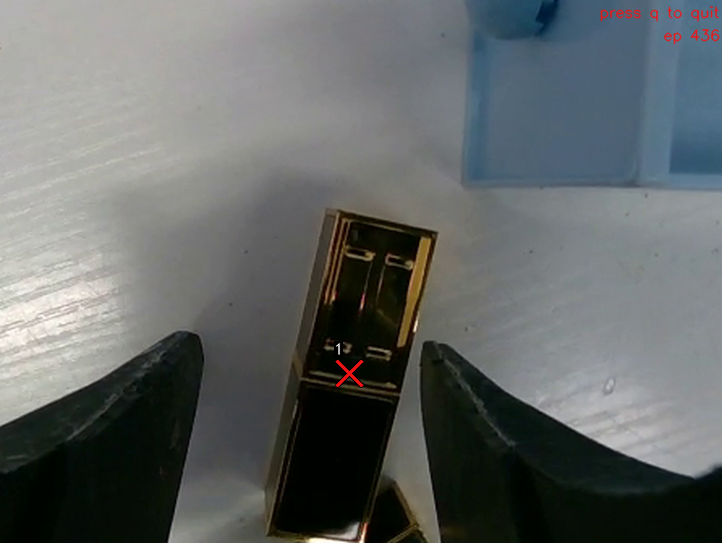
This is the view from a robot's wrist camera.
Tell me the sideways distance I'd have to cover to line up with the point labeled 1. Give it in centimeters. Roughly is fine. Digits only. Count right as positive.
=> 1
